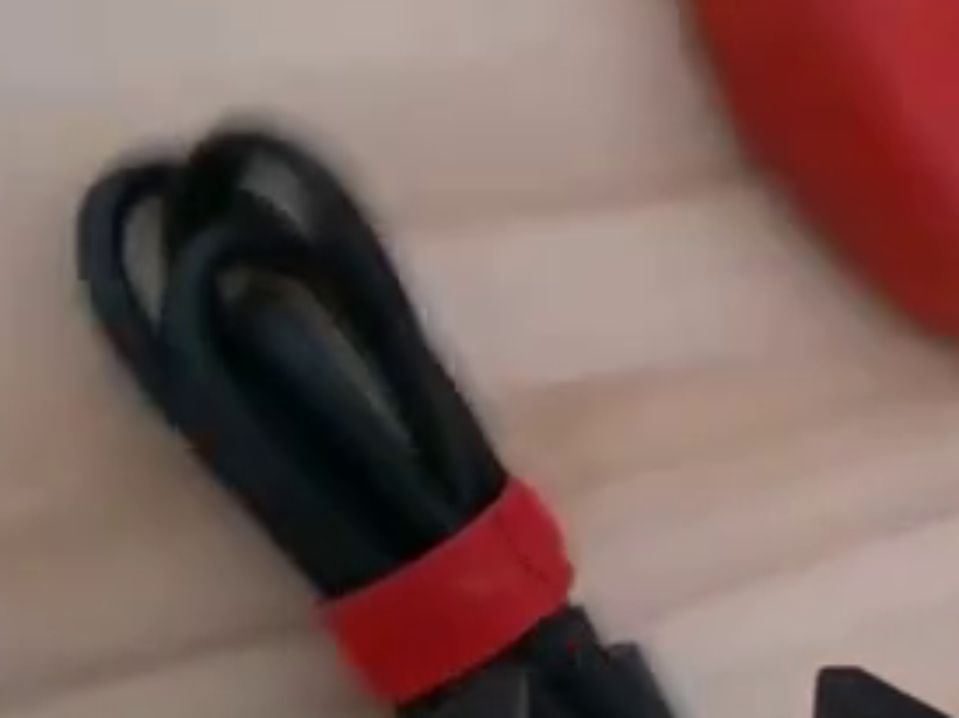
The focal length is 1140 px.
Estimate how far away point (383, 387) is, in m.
0.134
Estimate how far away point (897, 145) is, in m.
0.161
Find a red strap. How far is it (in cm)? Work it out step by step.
Location: (432, 621)
Edge pixels: (354, 668), (557, 531)
Apparent size = sqrt((557 - 354)**2 + (668 - 531)**2) = 245 px
True size ~ 2.8 cm
Depth = focal length * true size / apparent size = 1140 * 2.8 / 245 = 13.0 cm
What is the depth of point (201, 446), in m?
0.129
